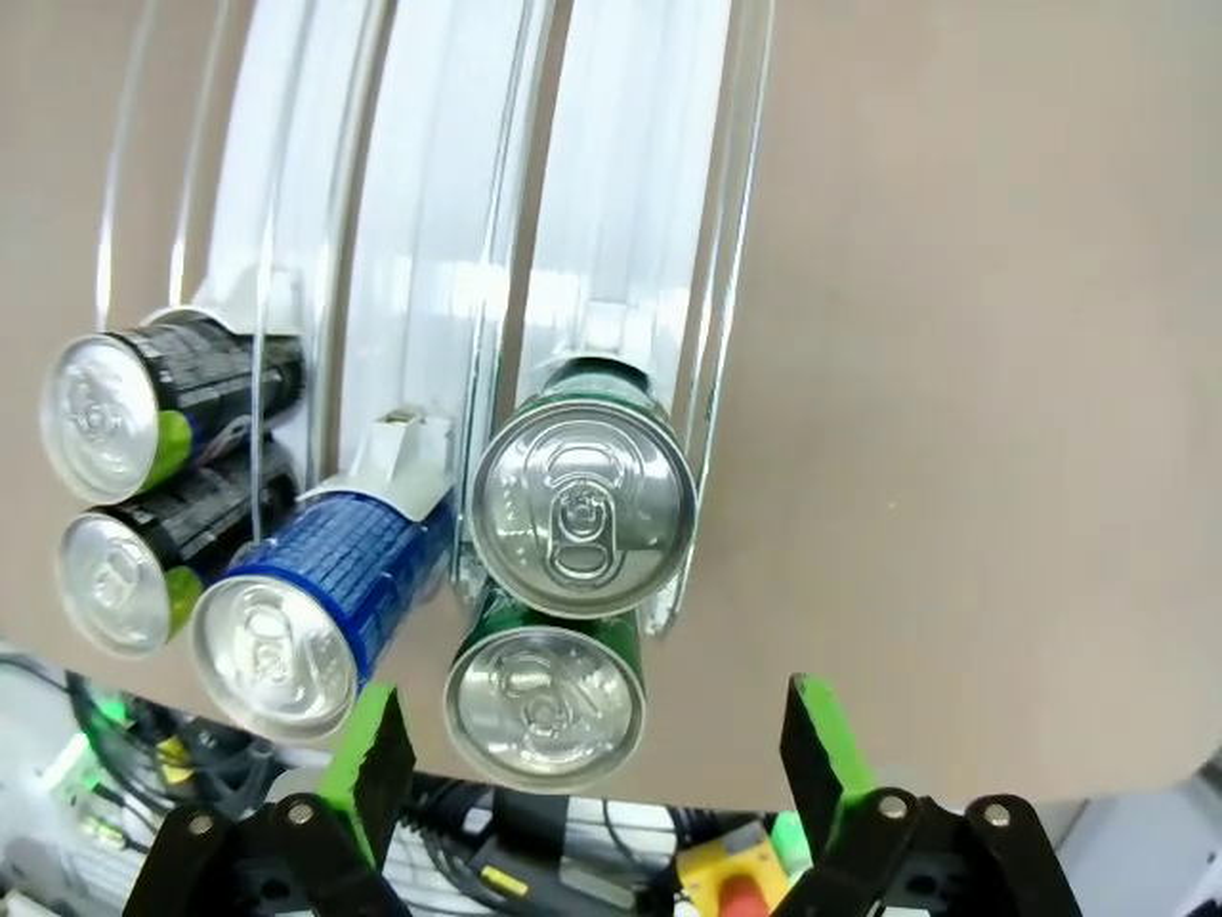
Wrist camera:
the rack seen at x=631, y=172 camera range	0.26 meters
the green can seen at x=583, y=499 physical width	0.05 meters
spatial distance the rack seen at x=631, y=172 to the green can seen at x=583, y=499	0.17 meters
